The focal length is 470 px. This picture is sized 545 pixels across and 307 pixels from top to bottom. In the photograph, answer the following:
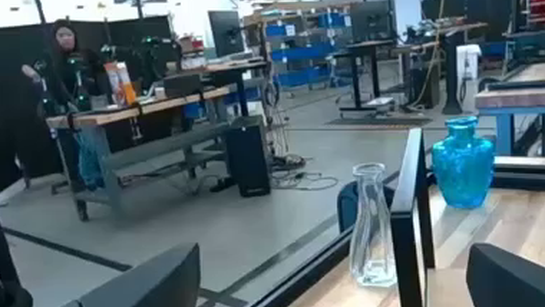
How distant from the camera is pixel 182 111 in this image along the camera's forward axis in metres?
3.925

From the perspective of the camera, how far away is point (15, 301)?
1.515m

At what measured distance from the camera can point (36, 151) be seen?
3651 mm

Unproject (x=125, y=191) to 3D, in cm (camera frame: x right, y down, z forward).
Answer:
(-138.6, 36.6, 447.4)

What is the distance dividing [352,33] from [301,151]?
4.522 feet

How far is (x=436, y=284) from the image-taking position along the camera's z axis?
1.286 ft

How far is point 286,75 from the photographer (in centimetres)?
516.0

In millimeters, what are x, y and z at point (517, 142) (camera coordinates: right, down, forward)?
(1102, -49, 2032)

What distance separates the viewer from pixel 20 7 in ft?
13.937

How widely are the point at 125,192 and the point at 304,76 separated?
2253 mm

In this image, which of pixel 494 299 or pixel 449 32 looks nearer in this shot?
pixel 494 299

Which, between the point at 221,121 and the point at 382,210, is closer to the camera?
the point at 382,210

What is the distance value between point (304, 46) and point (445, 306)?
4.926 meters

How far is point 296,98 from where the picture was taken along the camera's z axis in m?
5.519

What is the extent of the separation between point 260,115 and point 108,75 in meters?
1.160

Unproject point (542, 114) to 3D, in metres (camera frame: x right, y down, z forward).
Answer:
(1.035, -0.151, 1.724)

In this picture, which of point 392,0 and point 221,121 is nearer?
point 221,121

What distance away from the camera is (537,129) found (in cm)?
234.6

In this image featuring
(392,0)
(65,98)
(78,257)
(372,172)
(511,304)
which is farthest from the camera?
(392,0)

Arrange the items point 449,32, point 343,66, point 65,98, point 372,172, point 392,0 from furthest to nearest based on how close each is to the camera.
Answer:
1. point 343,66
2. point 392,0
3. point 449,32
4. point 65,98
5. point 372,172

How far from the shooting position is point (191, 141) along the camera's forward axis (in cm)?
376.8

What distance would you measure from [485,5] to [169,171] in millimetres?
3397

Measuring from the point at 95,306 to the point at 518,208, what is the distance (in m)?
0.682
